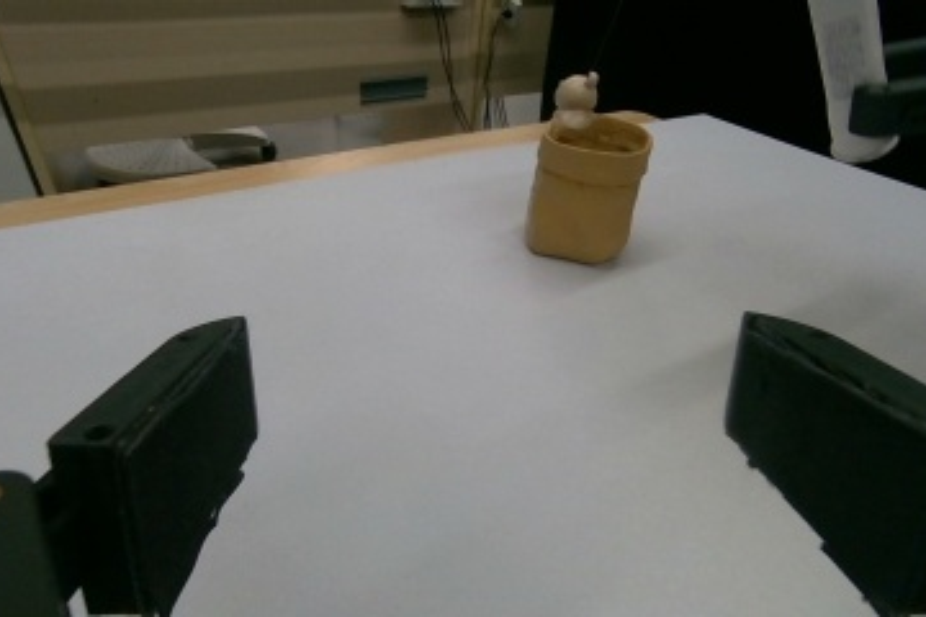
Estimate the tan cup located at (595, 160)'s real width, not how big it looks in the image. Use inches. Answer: 2.4in
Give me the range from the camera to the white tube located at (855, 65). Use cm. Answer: 24.2cm
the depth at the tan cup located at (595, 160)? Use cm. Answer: 31.5cm
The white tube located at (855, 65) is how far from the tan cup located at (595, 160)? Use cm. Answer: 12.0cm
